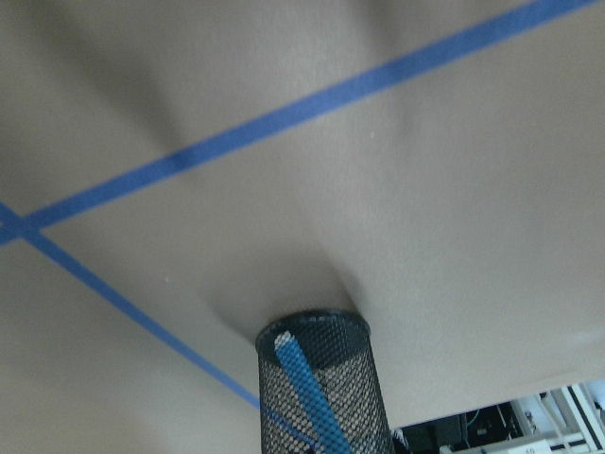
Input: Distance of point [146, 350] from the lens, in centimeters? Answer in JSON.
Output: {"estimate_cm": 30.4}
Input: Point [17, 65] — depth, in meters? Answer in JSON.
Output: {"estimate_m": 0.150}
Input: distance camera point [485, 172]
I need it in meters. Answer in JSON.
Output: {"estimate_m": 0.211}
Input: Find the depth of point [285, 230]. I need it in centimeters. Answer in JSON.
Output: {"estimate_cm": 22.7}
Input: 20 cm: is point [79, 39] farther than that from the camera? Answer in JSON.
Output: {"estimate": false}
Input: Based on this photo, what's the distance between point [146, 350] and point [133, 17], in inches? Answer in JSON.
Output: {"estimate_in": 9.1}
